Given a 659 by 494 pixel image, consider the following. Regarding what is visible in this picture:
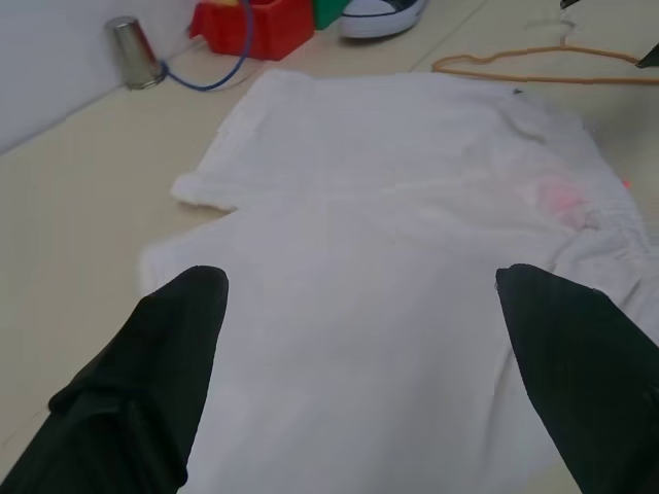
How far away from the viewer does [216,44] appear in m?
0.626

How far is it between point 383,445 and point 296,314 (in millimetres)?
92

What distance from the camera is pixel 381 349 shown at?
0.728 ft

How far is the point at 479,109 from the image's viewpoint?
38.5 centimetres

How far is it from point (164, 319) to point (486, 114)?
378 millimetres

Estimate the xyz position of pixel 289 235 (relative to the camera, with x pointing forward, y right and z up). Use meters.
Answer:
(0.306, -0.028, 0.011)

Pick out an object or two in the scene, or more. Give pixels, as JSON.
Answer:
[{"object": "thin gold wire hanger", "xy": [442, 68]}]

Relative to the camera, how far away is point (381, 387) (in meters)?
0.207

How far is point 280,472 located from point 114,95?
1.934 ft

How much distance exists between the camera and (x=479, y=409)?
0.190m

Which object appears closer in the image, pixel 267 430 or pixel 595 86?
pixel 267 430

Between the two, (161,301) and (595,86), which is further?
(595,86)

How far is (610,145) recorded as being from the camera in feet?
1.091

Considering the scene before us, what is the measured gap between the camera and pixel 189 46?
2.189ft

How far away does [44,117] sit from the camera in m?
0.531

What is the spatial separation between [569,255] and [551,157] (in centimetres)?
10.8

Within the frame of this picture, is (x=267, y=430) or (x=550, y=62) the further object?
(x=550, y=62)

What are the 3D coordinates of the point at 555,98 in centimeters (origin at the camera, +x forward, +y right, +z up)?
(40.5, 22.9, 15.3)
